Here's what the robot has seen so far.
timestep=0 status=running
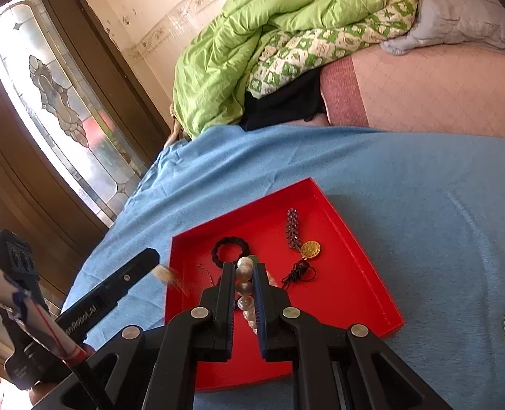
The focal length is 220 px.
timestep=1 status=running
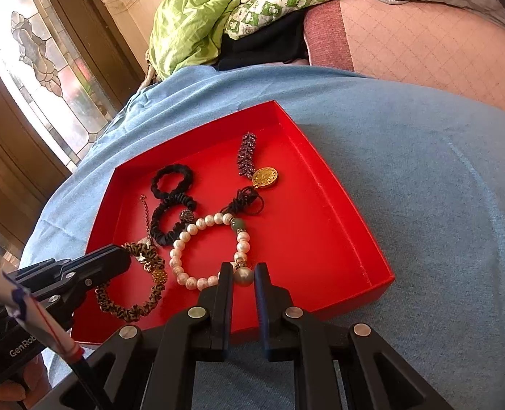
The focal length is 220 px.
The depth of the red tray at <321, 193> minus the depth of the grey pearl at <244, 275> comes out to 6.3 cm.
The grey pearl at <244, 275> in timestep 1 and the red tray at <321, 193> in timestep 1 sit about 10.1 cm from each other.
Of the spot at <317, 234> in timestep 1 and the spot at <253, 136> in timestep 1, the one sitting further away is the spot at <253, 136> in timestep 1.
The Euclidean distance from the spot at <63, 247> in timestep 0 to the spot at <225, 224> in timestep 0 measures 81.7 cm.
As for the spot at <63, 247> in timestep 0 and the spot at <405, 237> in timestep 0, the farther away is the spot at <63, 247> in timestep 0.
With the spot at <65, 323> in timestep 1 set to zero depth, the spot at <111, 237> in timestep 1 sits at 14.4 cm.
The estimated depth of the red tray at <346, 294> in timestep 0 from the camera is 20.5 cm.
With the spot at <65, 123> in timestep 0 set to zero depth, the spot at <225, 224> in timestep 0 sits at -31.4 cm.
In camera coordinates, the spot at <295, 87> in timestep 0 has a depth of 49.6 cm.
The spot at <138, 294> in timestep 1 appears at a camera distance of 16.4 cm.
